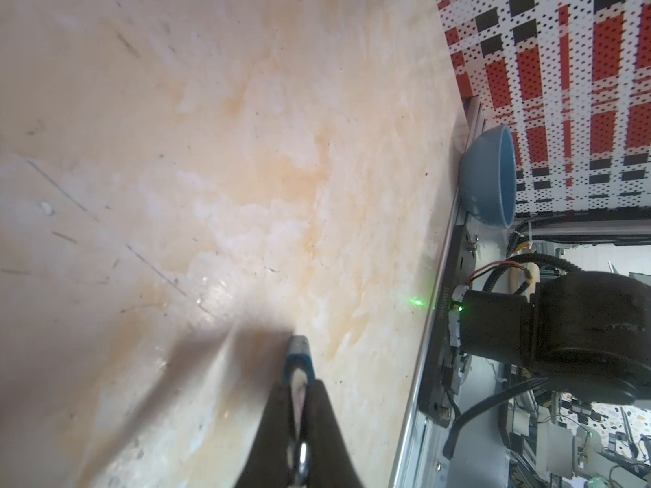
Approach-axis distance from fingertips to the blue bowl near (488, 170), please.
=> 0.240 m ahead.
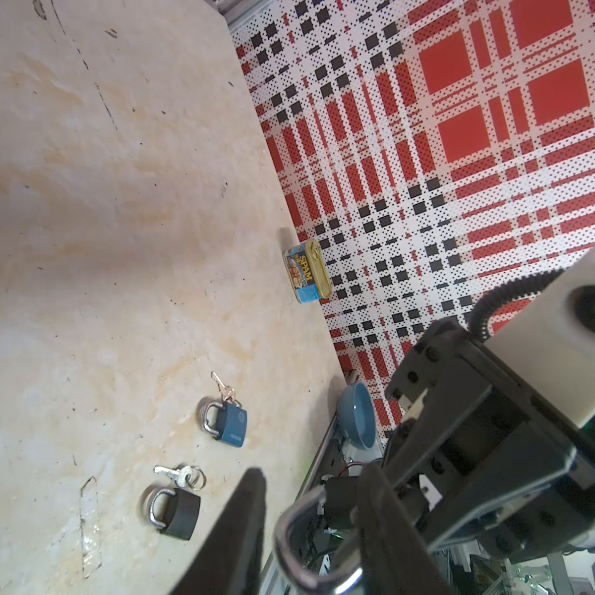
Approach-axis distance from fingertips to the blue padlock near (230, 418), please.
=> 0.204 m ahead.
